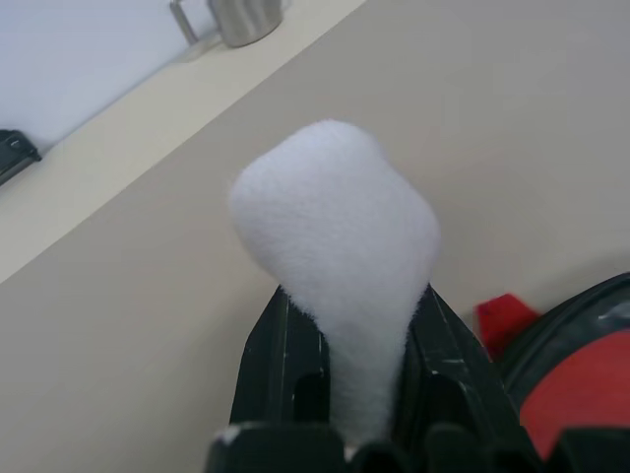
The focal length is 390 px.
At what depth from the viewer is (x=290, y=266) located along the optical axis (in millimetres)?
66

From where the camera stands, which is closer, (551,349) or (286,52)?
(551,349)

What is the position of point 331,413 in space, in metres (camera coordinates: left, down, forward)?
(-0.003, 0.029, 0.066)

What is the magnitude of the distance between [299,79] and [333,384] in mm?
325

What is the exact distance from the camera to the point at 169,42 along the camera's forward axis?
49.1 cm

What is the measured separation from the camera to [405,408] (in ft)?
0.21

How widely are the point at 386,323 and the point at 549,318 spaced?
0.10m

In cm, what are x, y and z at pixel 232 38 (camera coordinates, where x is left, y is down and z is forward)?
(9.4, -23.2, 44.1)

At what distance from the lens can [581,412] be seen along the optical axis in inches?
4.66

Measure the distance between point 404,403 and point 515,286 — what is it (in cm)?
11.6

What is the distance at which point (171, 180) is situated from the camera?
31.4 centimetres

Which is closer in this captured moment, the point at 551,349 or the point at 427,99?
the point at 551,349

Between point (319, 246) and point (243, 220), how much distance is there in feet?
0.05

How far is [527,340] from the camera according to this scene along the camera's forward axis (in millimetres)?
132

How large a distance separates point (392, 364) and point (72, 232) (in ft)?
1.12

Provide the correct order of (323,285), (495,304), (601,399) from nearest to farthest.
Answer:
(323,285)
(601,399)
(495,304)

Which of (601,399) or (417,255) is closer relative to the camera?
(417,255)

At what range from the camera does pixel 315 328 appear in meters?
0.06

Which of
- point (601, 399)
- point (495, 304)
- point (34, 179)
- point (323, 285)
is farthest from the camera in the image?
point (34, 179)

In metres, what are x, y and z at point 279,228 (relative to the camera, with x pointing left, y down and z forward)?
(0.006, -0.002, 0.066)

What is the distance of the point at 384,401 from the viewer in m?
0.06

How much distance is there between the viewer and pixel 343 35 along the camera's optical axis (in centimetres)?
36.4

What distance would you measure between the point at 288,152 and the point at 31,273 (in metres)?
0.33
